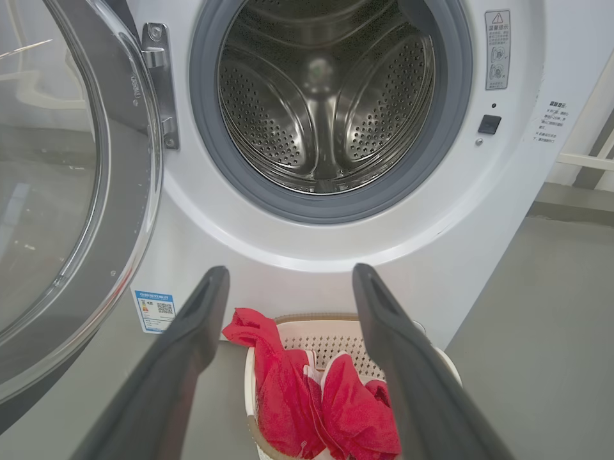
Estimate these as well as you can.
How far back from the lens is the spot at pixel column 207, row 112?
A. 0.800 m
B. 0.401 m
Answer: B.
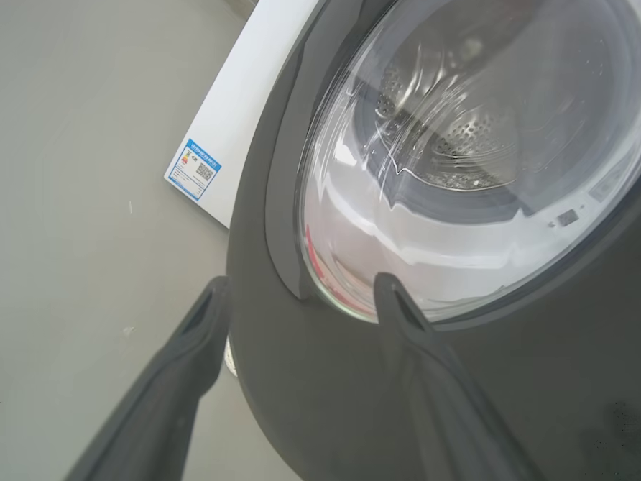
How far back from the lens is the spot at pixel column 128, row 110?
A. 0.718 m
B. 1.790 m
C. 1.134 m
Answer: A.
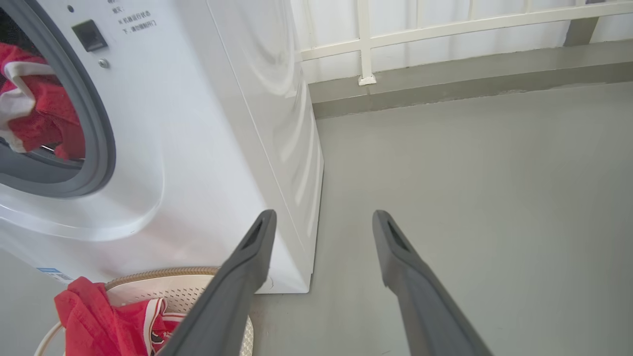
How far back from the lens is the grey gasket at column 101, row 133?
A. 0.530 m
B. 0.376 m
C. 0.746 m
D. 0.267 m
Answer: D.
